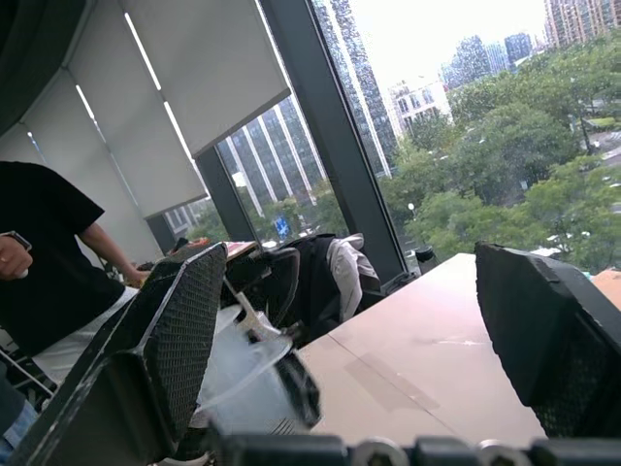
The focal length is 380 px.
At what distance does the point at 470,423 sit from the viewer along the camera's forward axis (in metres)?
0.43

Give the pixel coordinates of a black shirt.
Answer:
(45, 252)

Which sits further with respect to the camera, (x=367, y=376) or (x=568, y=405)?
(x=367, y=376)

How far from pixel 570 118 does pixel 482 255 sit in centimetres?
141.6

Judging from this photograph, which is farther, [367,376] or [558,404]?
[367,376]

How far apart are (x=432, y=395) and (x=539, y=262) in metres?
0.49

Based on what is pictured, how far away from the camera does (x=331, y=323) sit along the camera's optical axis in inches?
39.98

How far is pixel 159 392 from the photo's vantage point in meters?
0.07

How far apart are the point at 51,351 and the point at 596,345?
4.301 feet

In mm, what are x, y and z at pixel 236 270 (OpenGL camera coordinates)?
(-44, -24, -242)

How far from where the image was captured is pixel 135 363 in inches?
2.38

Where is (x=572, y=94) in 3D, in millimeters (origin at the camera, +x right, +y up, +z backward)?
(828, 428, -1182)

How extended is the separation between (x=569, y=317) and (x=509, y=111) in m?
1.46

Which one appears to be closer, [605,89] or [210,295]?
[210,295]

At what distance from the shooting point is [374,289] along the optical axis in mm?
1178

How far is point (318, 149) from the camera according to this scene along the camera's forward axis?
147.5 centimetres

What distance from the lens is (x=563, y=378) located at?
0.07 m

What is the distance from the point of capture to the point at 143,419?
0.06 metres
